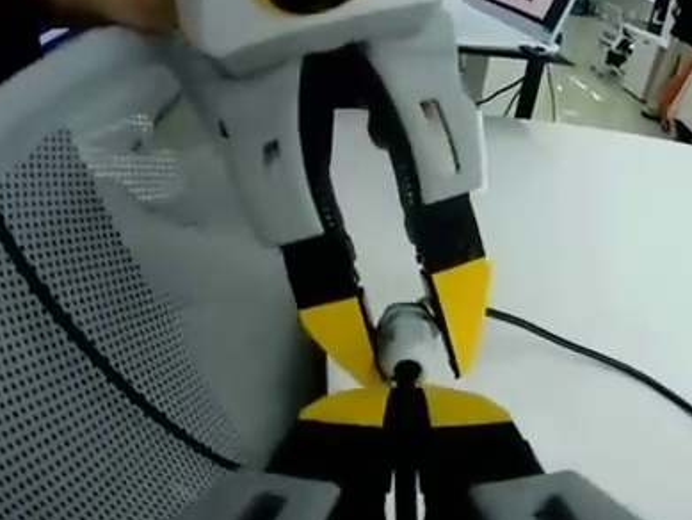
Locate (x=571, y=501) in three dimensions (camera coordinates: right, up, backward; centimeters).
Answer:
(3.8, -4.6, -4.9)

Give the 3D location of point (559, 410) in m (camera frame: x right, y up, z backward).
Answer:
(0.149, -0.115, -0.227)

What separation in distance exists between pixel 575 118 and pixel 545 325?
117.88 inches

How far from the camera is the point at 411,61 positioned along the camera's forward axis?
0.111 m

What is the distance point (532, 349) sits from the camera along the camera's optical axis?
26.5 centimetres

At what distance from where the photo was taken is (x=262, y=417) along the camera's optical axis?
0.227 metres

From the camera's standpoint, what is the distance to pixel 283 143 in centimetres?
11.9

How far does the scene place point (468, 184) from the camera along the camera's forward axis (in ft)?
0.418

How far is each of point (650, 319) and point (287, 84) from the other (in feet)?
1.210

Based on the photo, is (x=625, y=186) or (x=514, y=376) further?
(x=625, y=186)

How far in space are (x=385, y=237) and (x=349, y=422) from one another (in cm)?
27.5

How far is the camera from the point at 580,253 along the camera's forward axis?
1.102ft

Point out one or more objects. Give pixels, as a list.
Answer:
- cable [404, 487]

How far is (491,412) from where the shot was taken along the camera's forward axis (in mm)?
90

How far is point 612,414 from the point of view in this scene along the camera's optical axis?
0.217 meters

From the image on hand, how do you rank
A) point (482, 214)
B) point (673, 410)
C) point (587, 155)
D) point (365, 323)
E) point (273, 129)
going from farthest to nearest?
1. point (587, 155)
2. point (482, 214)
3. point (673, 410)
4. point (365, 323)
5. point (273, 129)

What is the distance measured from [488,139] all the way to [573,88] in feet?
11.789

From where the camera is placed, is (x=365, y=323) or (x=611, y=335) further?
(x=611, y=335)
